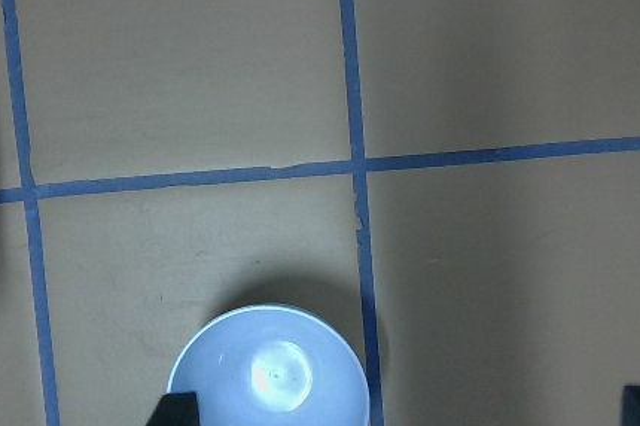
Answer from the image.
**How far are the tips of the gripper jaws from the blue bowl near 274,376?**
My estimate: 0.373 m.

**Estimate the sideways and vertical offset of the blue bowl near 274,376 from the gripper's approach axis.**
Shift 0.073 m left and 0.144 m down.

